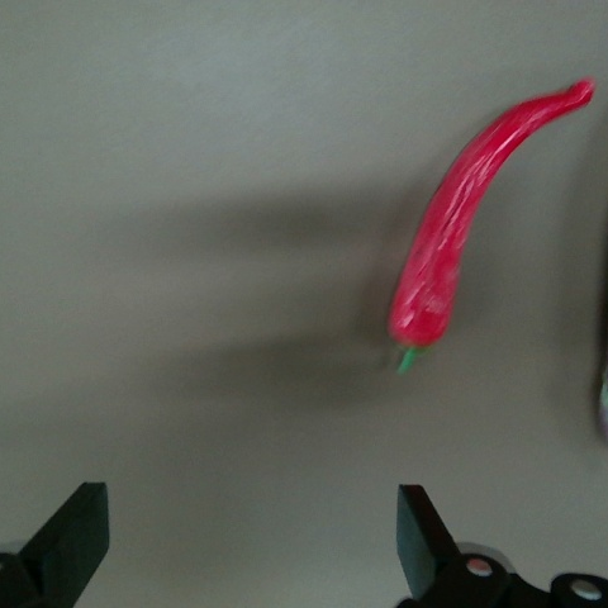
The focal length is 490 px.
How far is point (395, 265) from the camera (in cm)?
27.7
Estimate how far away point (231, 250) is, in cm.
27.3
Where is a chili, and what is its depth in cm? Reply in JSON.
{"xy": [459, 228], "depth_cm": 25.2}
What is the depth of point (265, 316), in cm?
28.6
